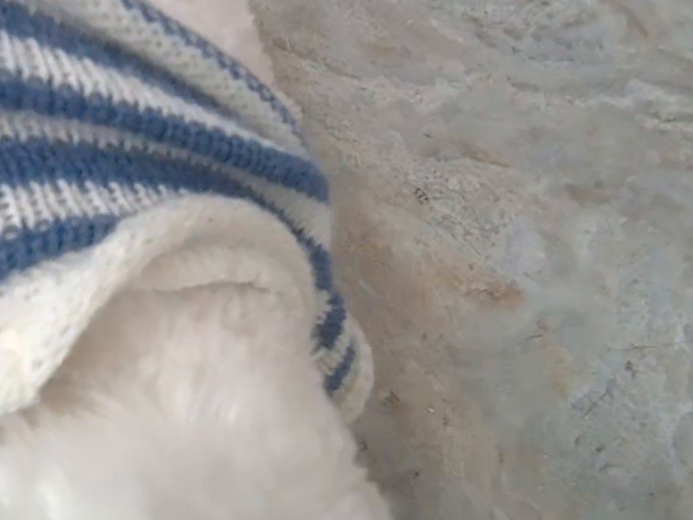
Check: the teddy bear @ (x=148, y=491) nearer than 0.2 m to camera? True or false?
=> True.
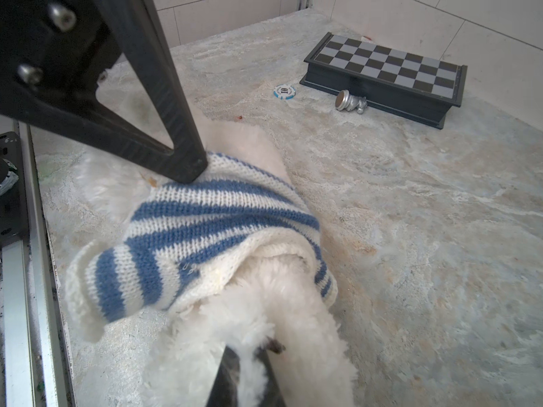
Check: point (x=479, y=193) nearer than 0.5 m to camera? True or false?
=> True.
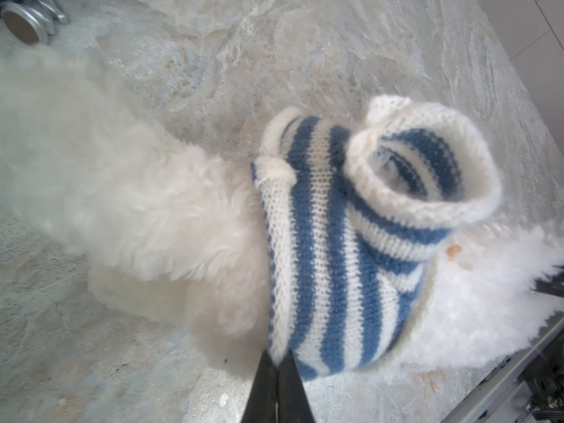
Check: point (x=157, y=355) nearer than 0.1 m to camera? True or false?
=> False.
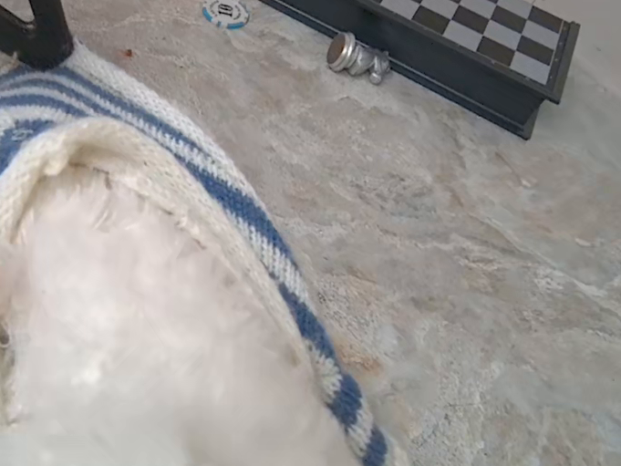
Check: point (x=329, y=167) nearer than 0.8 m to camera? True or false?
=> True.
